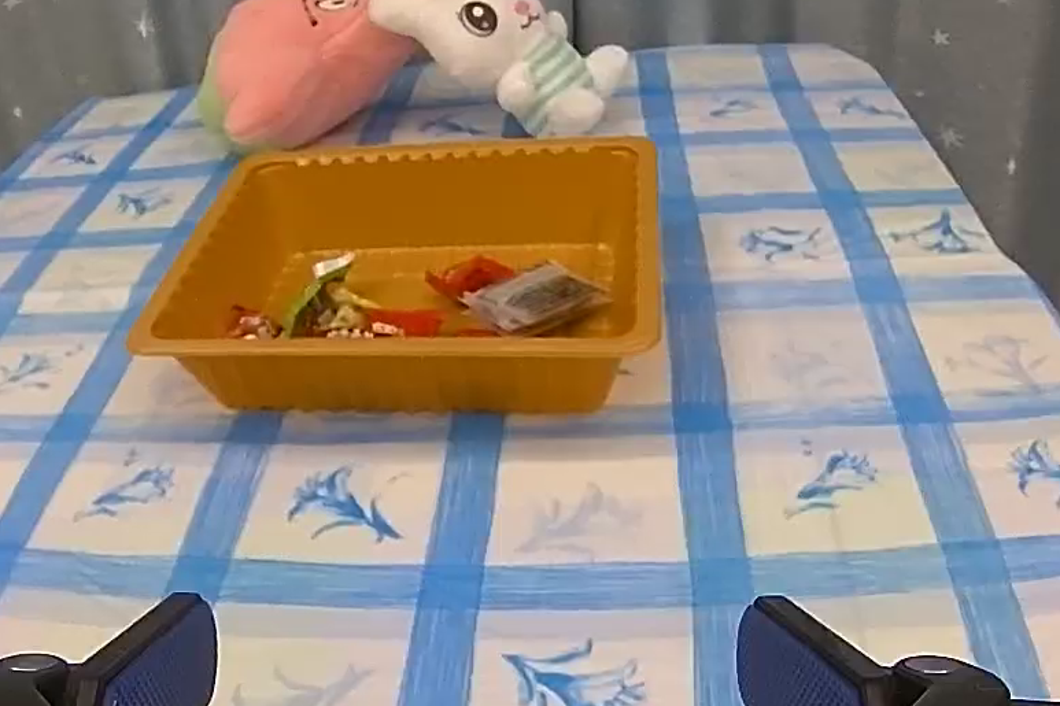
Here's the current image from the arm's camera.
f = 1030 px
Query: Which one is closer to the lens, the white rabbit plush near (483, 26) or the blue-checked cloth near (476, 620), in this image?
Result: blue-checked cloth
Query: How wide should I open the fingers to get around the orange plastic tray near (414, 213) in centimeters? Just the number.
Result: 27.2
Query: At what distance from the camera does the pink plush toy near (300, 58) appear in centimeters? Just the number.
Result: 76.3
